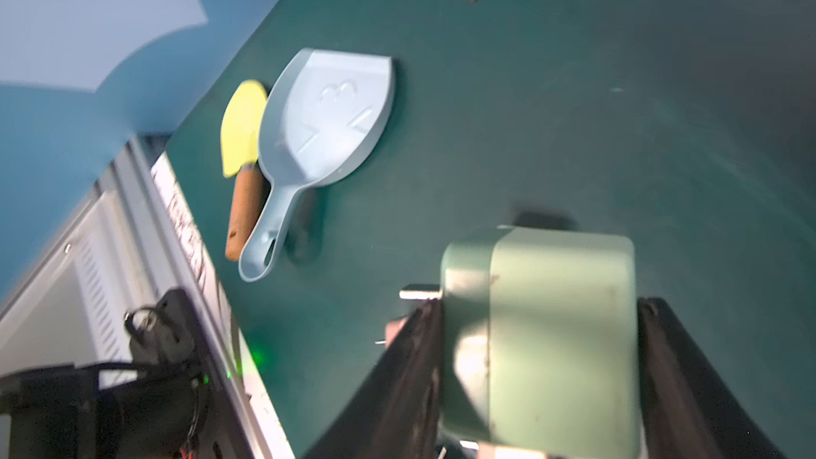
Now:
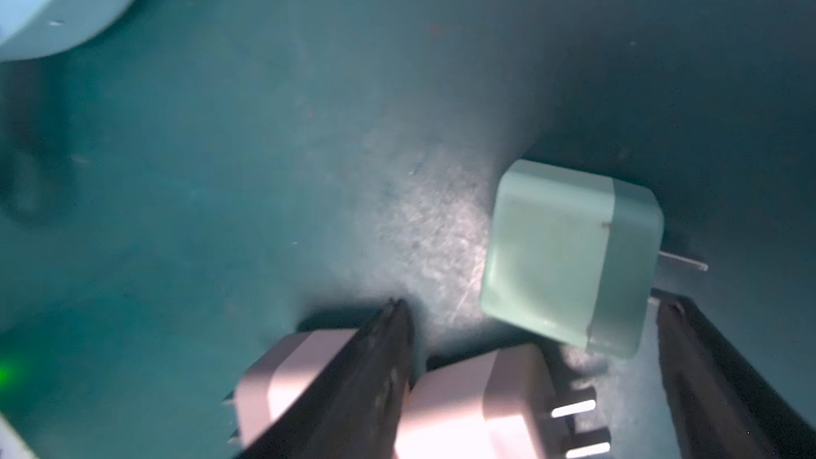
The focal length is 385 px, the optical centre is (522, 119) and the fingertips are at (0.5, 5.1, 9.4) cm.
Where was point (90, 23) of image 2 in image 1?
[347, 171]
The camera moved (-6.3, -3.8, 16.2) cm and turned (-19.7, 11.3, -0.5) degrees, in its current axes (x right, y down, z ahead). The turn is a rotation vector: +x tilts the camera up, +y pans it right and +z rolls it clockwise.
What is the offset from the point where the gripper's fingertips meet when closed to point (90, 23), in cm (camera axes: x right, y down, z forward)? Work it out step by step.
In image 1: (347, 171)
Lens distortion: small
Corrected for the turn = (347, 171) rotated by (19.7, -11.3, 0.5) degrees = (241, 33)
Disparity in x = 241 − 90 = 151 px
Pixels from centre = 241 − 522 = -281 px
Depth = (focal length × move right − pixels from centre × move ahead) ÷ disparity = (385 × (-6.3) − (-281) × 16.2) ÷ 151 = (-2425.5 − (-4552.2)) ÷ 151 = 2126.7 ÷ 151 = 14.1 cm
Right of the camera ≈ -15.9 cm
Down from the camera ≈ -3.2 cm
Offset = (right, down, depth) − fingertips = (-15.9, -3.2, 14.1) − (0.5, 5.1, 9.4) = (-16.4, -8.3, 4.7) cm
Is that point where the fingertips would close? no
